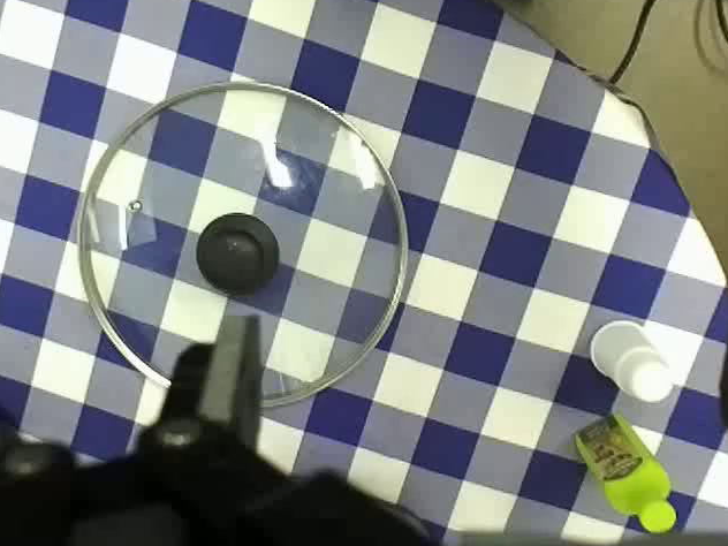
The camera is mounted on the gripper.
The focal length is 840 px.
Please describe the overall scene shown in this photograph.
The photograph looks down on a table covered with a blue and white checked cloth. A clear lid with a black knob lies on the left, while a white cup-like object and a bright green bottle are on the right. Blurred dark parts of a gripper appear at the lower left, and some of the floor is visible at the upper right.

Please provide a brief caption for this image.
A transparent lid and small tabletop items rest on a checked cloth beneath a robotic gripper.

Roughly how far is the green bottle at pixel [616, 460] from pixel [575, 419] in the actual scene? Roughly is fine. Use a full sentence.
In the real scene, the green bottle at pixel [616, 460] and pixel [575, 419] are separated by 6 centimeters, point to point.

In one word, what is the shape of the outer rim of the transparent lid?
Circular

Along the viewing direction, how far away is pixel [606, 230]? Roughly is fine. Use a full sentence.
The distance from the camera to pixel [606, 230] comes out to 63 centimeters.

